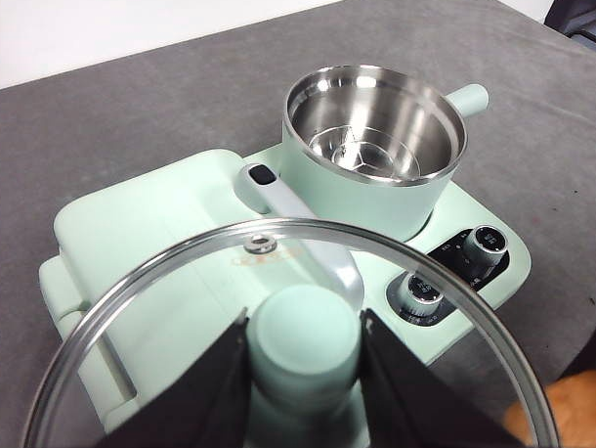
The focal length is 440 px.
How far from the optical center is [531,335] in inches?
16.47

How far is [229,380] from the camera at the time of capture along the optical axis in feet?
0.301

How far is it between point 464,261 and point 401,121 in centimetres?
14.6

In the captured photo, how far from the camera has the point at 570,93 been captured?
2.306 feet

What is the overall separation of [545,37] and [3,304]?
93.3 centimetres

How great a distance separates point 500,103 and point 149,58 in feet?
1.718

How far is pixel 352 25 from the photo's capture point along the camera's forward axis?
77.2cm

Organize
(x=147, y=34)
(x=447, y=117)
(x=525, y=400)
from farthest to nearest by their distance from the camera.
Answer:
(x=147, y=34), (x=447, y=117), (x=525, y=400)

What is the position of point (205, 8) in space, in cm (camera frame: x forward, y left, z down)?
(67.6, 14.0, -32.7)

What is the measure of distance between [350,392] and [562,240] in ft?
1.591

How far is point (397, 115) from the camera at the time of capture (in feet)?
1.406

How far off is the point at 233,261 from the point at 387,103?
220 millimetres

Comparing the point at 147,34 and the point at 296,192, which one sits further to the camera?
the point at 147,34

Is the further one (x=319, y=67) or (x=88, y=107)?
(x=319, y=67)

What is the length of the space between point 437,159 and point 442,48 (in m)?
0.443

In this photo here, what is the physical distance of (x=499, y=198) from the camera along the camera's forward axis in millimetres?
535

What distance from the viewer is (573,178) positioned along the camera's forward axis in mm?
570

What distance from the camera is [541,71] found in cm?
73.7

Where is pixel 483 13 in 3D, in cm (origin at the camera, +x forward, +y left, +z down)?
(85.8, -36.0, -41.0)

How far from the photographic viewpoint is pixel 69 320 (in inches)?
12.04

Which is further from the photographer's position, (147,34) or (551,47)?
(551,47)

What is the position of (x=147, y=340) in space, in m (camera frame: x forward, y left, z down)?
(0.289, 0.097, 0.075)

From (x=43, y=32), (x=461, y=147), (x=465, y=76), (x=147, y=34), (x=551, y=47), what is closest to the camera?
(x=461, y=147)
